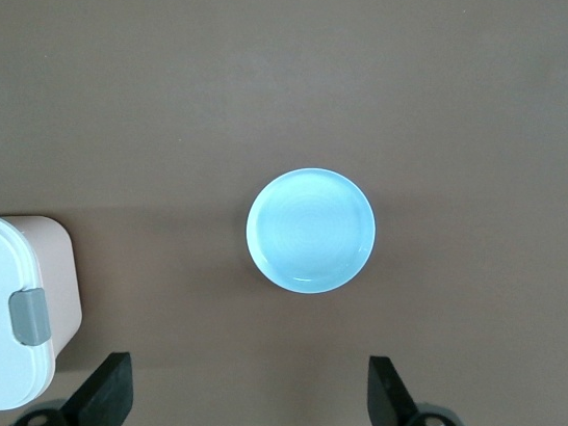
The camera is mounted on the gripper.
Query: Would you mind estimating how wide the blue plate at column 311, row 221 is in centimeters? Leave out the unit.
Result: 18.3
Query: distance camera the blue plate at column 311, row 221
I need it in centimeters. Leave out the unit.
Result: 58.5
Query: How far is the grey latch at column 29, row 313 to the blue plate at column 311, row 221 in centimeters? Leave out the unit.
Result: 36.9
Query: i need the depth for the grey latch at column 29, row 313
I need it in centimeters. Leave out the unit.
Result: 44.7
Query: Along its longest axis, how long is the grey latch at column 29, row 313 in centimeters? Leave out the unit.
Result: 6.4
